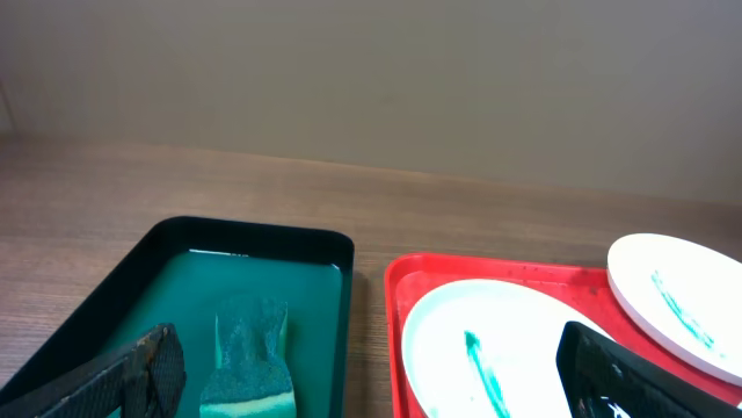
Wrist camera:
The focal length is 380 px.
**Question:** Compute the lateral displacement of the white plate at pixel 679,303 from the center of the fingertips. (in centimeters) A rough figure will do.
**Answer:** 31 to the right

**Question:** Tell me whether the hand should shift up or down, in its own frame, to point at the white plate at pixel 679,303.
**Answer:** down

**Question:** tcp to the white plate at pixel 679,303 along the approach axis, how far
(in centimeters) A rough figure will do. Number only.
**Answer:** 22

